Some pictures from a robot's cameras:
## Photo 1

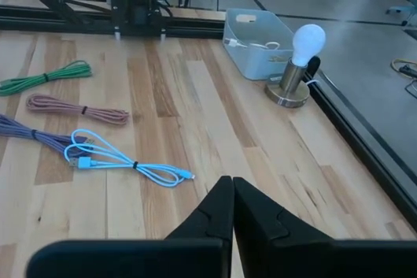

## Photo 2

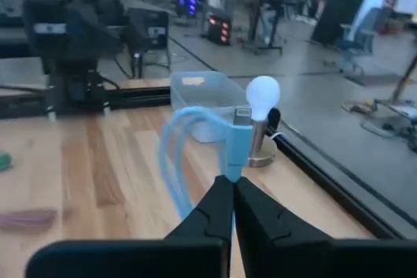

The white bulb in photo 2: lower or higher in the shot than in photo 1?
lower

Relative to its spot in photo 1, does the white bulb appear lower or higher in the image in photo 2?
lower

